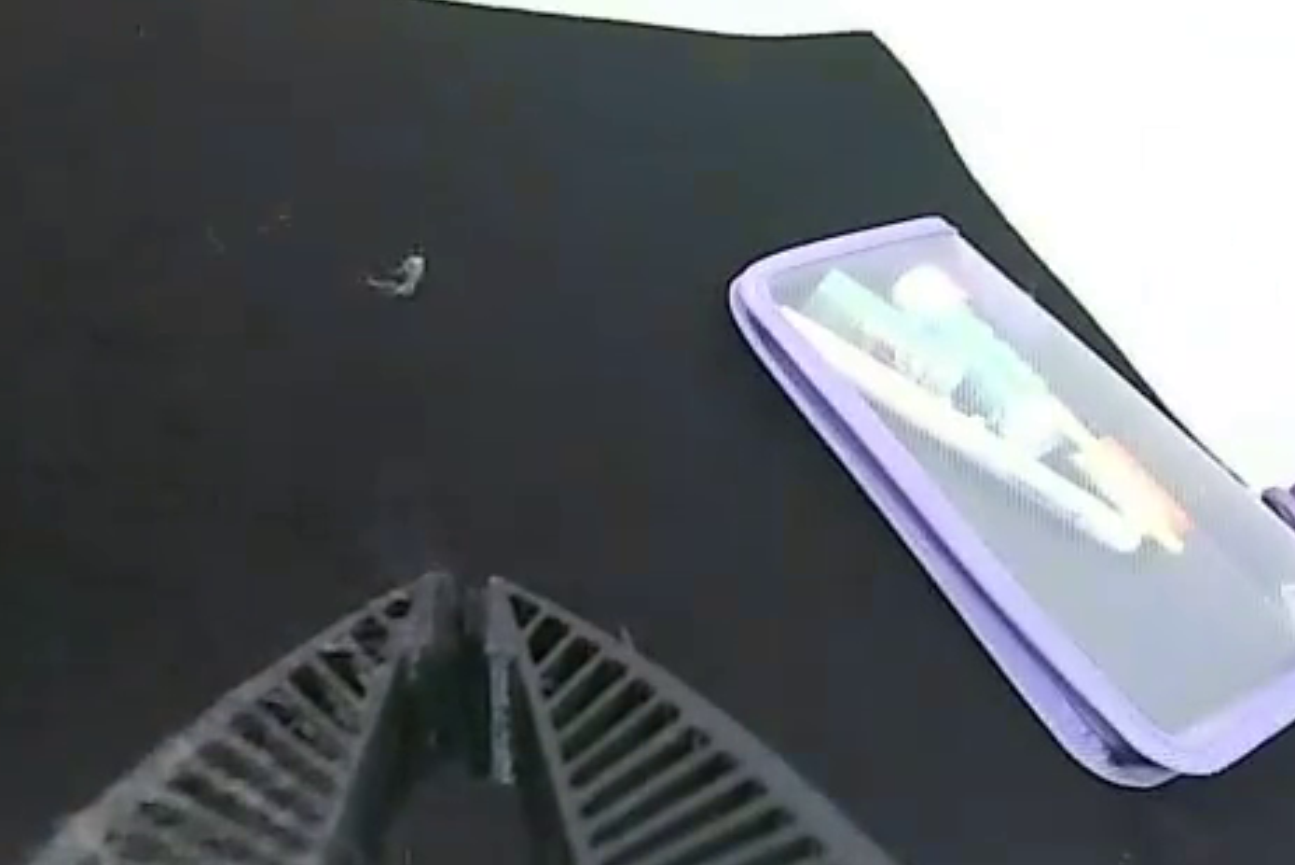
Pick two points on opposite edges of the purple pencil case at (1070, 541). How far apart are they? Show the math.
Physical size: about 20.5 cm
Opposite edges: (753, 267), (1284, 726)
Apparent size = sqrt((1284 - 753)^2 + (726 - 267)^2) = 702 px
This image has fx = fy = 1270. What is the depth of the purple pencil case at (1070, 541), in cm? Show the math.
Depth = focal length * physical size / apparent size = 1270 * 20.5 / 702 = 37.1 cm
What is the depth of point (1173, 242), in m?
0.540
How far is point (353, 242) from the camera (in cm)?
37.1
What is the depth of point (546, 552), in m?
0.323
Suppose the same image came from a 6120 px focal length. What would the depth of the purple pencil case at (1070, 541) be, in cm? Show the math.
Depth = focal length * physical size / apparent size = 6120 * 20.5 / 702 = 178.7 cm
